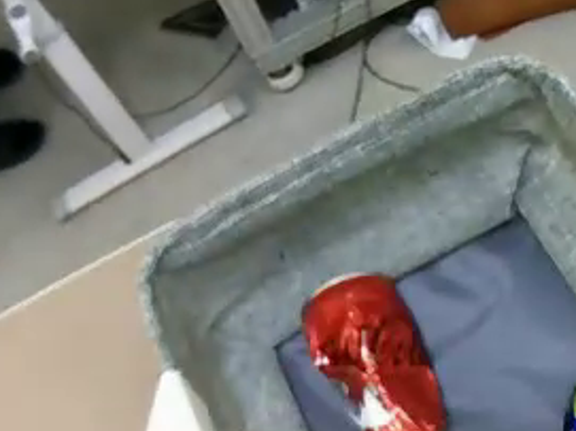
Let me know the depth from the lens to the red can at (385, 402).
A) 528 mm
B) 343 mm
B)
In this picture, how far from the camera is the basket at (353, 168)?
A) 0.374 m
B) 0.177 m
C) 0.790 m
A)
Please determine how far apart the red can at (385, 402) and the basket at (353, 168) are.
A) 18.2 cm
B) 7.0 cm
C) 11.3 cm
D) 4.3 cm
C)
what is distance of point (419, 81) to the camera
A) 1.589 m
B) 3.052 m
A)
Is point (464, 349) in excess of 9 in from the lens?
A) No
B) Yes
B)
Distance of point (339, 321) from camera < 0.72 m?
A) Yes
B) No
A)
